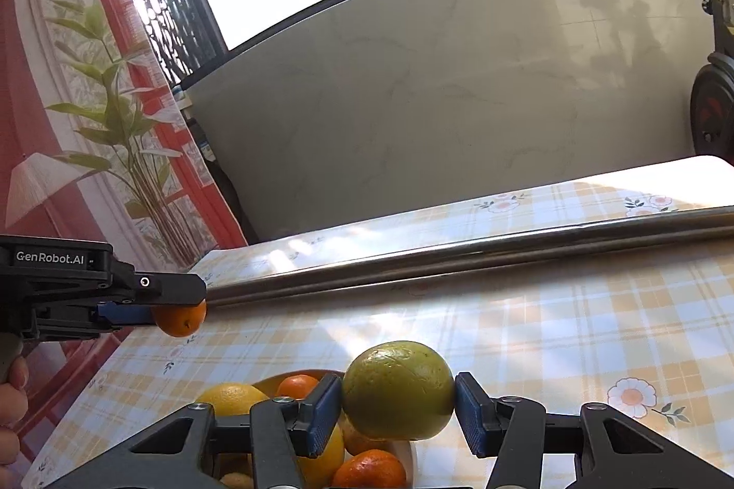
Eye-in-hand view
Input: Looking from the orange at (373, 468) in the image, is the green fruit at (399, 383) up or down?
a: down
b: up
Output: b
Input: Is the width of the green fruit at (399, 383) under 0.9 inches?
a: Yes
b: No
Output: b
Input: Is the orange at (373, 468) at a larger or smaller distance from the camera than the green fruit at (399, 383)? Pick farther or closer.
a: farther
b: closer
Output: a
